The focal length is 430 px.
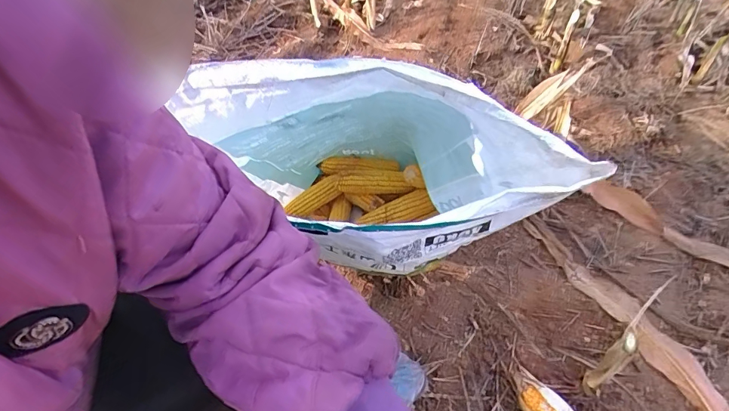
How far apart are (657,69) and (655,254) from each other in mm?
1001

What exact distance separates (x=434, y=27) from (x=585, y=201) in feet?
3.190

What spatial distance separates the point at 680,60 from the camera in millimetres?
1611

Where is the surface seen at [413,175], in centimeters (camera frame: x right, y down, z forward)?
(10.6, -6.4, 91.4)

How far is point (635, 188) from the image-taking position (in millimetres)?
1044

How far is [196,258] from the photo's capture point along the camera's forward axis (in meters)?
0.260

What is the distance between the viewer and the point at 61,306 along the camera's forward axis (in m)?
0.208

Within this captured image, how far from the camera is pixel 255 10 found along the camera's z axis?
2017mm

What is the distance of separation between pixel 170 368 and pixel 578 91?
4.759 feet

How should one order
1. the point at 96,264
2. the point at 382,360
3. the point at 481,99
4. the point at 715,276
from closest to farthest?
the point at 96,264
the point at 382,360
the point at 481,99
the point at 715,276

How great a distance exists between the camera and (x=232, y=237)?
0.884 ft

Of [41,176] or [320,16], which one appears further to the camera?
[320,16]

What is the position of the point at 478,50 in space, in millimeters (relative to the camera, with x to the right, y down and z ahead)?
(411, -558, 1538)

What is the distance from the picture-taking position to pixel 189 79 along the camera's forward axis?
0.354 meters

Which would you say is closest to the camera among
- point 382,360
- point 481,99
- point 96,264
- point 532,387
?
point 96,264

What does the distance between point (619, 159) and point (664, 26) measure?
1086mm

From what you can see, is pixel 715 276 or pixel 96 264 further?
pixel 715 276

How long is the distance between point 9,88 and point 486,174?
0.528m

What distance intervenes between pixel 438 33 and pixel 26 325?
1707 millimetres

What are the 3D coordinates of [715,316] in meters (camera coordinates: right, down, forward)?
(0.684, 0.216, 0.835)

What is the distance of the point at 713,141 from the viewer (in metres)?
1.325

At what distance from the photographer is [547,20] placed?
1.715m

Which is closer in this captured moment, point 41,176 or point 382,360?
point 41,176
